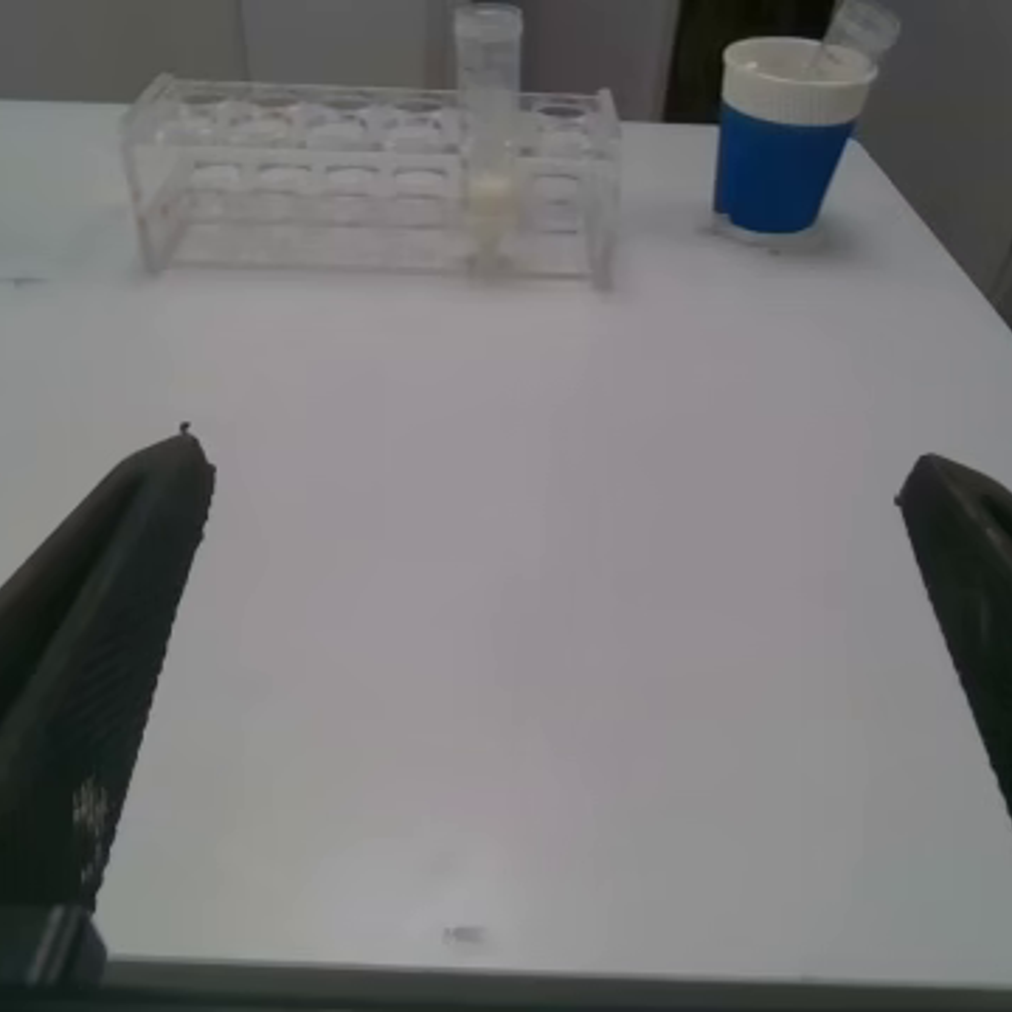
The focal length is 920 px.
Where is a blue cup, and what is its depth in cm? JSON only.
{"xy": [796, 80], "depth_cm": 47.8}
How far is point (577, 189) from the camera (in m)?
0.466
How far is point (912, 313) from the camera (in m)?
0.456
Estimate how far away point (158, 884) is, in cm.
22.7
